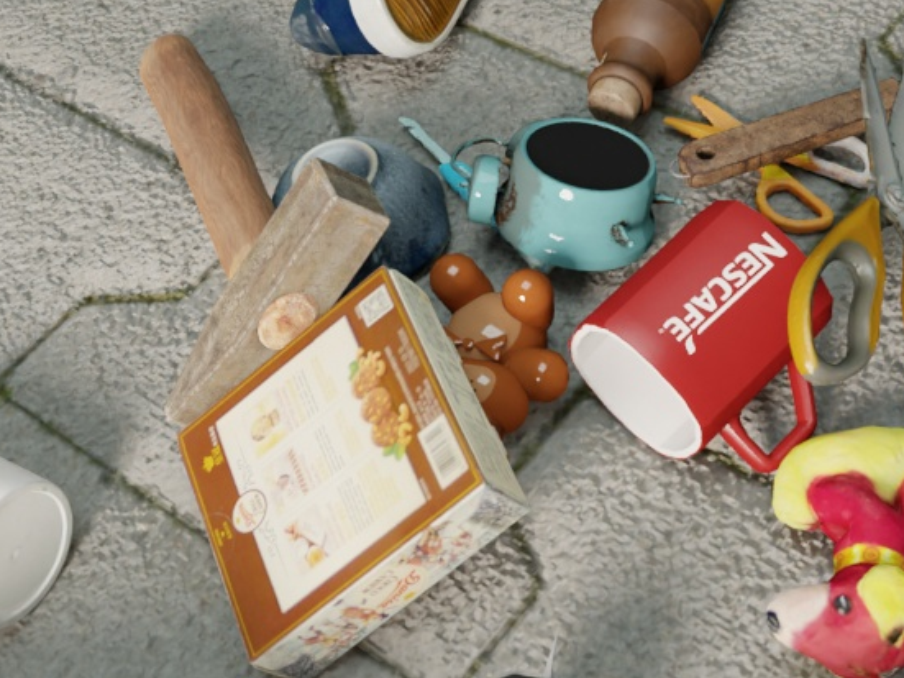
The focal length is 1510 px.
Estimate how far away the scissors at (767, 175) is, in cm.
84.5
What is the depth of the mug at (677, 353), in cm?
73.2
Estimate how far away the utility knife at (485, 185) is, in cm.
86.1
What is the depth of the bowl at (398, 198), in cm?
84.6
